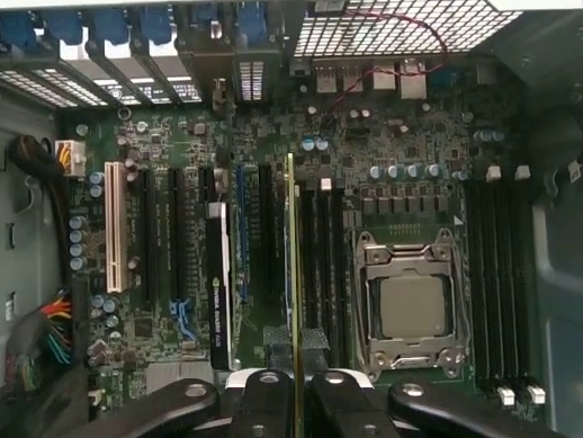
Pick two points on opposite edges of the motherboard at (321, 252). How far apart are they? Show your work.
Actual size ≈ 31.6 cm
Endpoints: (72, 269), (530, 238)
Apparent size = √((530 - 72)² + (269 - 238)²) = 459 px
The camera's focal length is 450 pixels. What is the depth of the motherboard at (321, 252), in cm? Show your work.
Distance from the camera = focal length · actual size / apparent size = 450 · 31.6 / 459 = 31.0 cm
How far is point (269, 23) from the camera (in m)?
0.20
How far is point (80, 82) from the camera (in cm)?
24.4
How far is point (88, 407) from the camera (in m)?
0.27
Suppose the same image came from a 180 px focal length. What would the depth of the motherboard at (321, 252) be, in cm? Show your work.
Distance from the camera = focal length · actual size / apparent size = 180 · 31.6 / 459 = 12.4 cm
